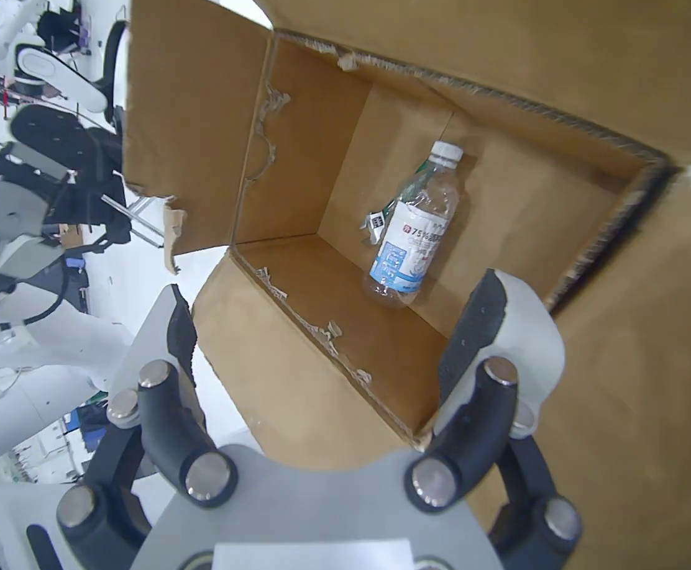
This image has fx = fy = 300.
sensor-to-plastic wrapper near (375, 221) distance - 386 millimeters
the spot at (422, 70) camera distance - 162 millimeters
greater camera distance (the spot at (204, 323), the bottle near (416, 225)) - the spot at (204, 323)
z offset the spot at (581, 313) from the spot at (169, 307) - 40 millimeters
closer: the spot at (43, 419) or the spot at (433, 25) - the spot at (433, 25)
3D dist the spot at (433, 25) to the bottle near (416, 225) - 187 millimeters
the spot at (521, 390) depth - 80 millimeters
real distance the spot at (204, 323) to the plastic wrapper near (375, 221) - 251 millimeters
